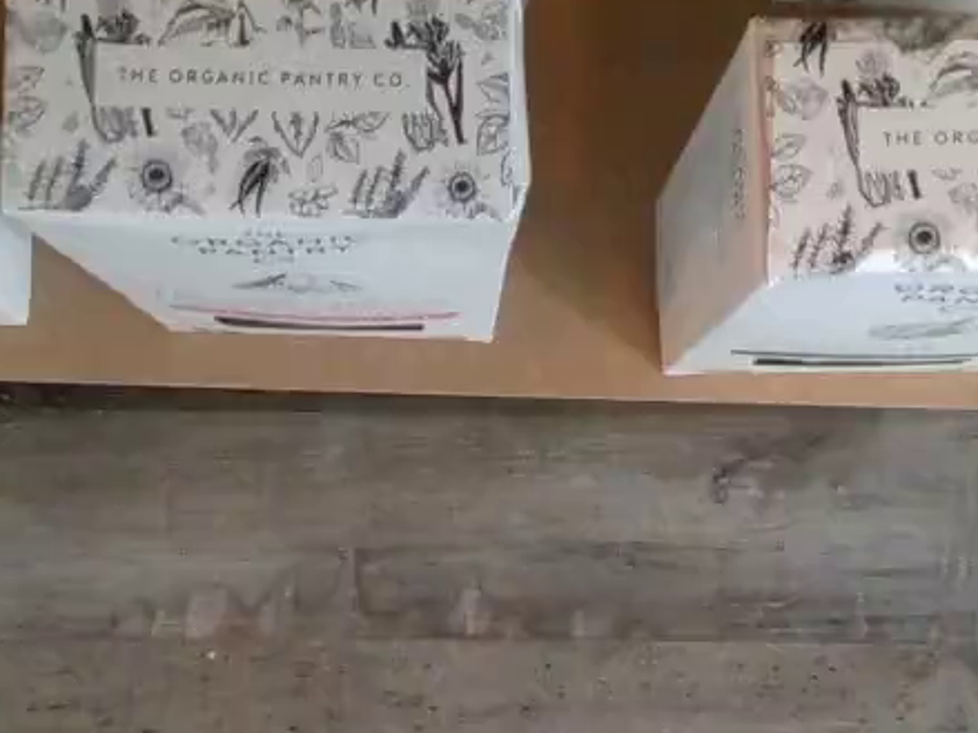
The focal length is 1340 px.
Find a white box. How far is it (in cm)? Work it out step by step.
Position in the image: (272, 141)
Opposite edges: (4, 133), (527, 149)
Size in pixels = sqrt((527 - 4)^2 + (149 - 133)^2) = 523 px
Actual size ≈ 12.2 cm
Distance from the camera = focal length * actual size / size in pixels = 1340 * 12.2 / 523 = 31.3 cm
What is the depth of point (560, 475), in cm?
56.3
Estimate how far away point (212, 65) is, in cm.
31.3
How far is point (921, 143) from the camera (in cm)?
31.1
